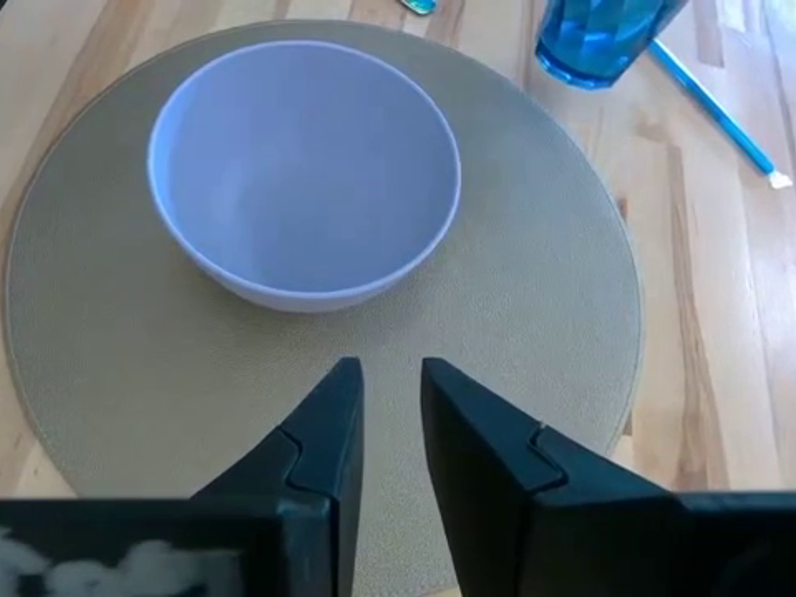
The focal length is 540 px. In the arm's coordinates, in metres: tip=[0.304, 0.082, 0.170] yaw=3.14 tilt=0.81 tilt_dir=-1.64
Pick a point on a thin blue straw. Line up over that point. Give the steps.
Thin blue straw: at (710, 108)
Where the gripper would land: (348, 483)
Error right in the picture ≈ 0.277 m
Error up in the picture ≈ 0.275 m
Picture right, in the arm's axes = (cos(yaw), sin(yaw)) = (cos(3.14), sin(3.14)) = (-1.000, 0.002)
Picture up, in the arm's axes = (-sin(yaw), cos(yaw)) = (-0.002, -1.000)
Move = error right * picture right + error up * picture up = 0.277 * (-1.000, 0.002) + 0.275 * (-0.002, -1.000) = (-0.278, -0.274) m
Target = tip + move = (0.304, 0.082) + (-0.278, -0.274) = (0.026, -0.192) m
Distance to move = sqrt((-0.278)^2 + (-0.274)^2) = 0.390 m
Lined up to begin with (within 0.02 m)? 0.390 >= 0.02, so no
